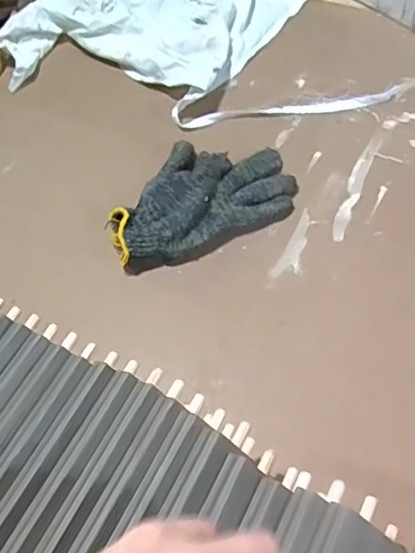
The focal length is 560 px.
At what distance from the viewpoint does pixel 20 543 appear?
1.082ft

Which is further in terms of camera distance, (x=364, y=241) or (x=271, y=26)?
(x=271, y=26)

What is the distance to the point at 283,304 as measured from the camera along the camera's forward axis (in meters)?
0.508

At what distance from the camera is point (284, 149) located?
1.998 ft

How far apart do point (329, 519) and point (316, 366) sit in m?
0.164

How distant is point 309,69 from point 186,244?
29.6cm

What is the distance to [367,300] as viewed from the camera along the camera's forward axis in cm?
51.0

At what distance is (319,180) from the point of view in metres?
0.583

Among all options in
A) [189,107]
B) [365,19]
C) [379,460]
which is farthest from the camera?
[365,19]

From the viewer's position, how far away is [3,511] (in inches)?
13.42

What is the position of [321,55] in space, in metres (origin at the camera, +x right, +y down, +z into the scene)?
(0.139, -0.271, 0.695)

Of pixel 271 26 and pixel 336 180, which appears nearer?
pixel 336 180

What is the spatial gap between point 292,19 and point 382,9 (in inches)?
4.42

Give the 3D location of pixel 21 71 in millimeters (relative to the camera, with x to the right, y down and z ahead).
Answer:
(-231, -253, 704)

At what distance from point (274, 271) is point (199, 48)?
325 millimetres

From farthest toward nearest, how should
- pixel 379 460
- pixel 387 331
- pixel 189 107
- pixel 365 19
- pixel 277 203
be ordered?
1. pixel 365 19
2. pixel 189 107
3. pixel 277 203
4. pixel 387 331
5. pixel 379 460

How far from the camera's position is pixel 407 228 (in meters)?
0.543

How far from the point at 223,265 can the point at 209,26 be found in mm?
346

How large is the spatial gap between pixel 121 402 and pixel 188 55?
469 mm

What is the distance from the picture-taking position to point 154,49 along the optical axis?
681mm

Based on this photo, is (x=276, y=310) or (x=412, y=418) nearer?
(x=412, y=418)

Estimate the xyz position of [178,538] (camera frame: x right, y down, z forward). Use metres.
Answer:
(-0.013, 0.118, 0.253)

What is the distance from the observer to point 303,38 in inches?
28.08
